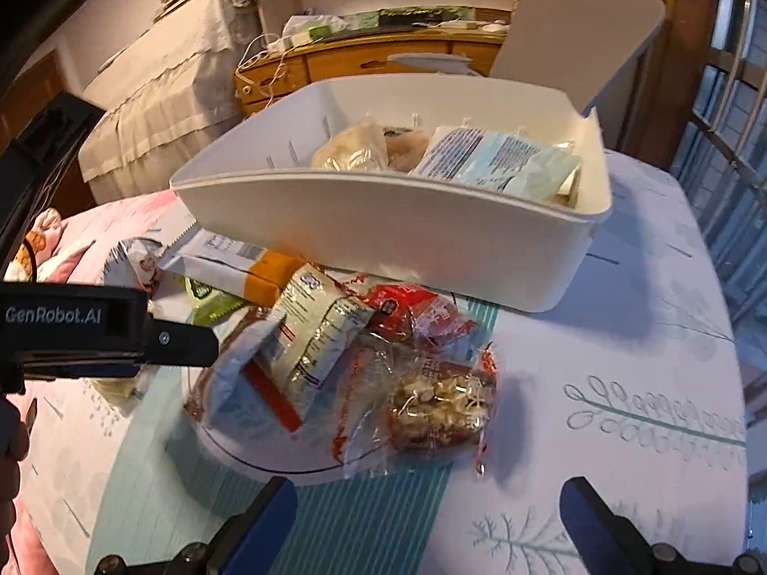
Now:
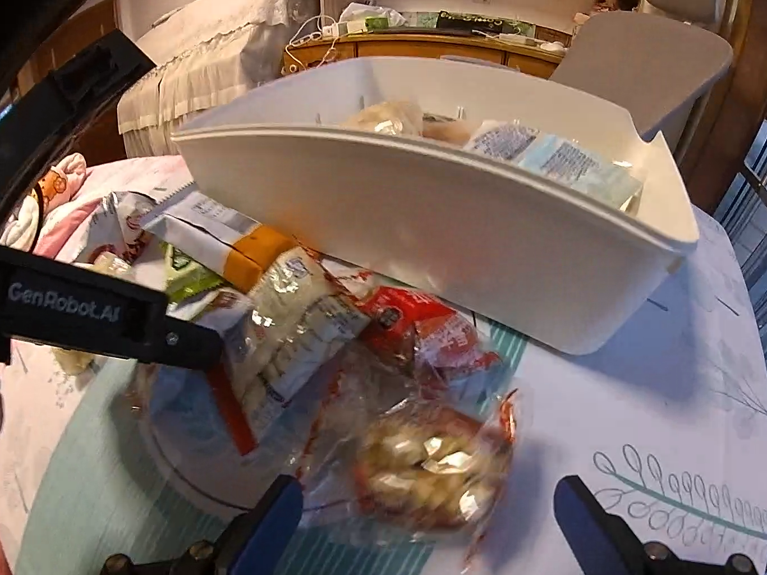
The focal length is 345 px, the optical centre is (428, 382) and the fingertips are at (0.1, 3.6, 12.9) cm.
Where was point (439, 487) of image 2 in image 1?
[449, 412]
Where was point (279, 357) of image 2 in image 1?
[310, 350]
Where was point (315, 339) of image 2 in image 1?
[336, 331]
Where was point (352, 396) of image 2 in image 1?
[371, 368]
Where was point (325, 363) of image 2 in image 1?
[346, 349]
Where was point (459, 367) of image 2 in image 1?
[447, 335]
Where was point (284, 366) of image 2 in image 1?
[315, 356]
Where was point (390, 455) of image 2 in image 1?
[411, 396]
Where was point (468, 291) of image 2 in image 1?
[445, 278]
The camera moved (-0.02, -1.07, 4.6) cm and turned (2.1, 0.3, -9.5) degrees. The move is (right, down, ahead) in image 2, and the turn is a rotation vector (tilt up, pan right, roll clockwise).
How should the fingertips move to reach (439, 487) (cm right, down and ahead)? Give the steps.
In image 1: (449, 412)
Lens distortion: too large to triangulate
Estimated depth: about 10.3 cm
Right of the camera: about 0.3 cm
Down from the camera: about 3.3 cm
Offset = (right, down, depth) - fingertips = (0.3, 3.3, 10.3) - (0.1, 3.6, 12.9) = (0.2, -0.3, -2.6) cm
Between the fingers? maybe
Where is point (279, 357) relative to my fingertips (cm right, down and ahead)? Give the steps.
In image 1: (310, 350)
Lens distortion: too large to triangulate
Estimated depth: about 12.9 cm
Right of the camera: about -6.0 cm
Down from the camera: about -1.0 cm
Offset = (right, down, depth) - fingertips = (-6.0, -1.0, 12.9) - (0.1, 3.6, 12.9) = (-6.1, -4.6, 0.0) cm
Between the fingers? no
